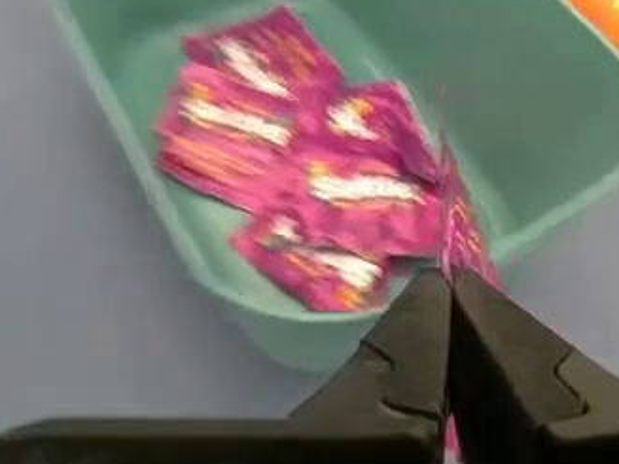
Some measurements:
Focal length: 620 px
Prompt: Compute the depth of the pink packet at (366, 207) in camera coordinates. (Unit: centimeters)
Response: 31.0cm

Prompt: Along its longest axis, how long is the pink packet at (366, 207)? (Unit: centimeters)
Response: 8.3cm

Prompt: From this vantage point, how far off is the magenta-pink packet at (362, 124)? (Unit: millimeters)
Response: 349mm

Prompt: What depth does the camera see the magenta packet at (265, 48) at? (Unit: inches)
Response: 14.9in

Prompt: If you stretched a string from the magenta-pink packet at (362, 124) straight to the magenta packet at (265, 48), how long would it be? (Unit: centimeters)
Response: 8.4cm

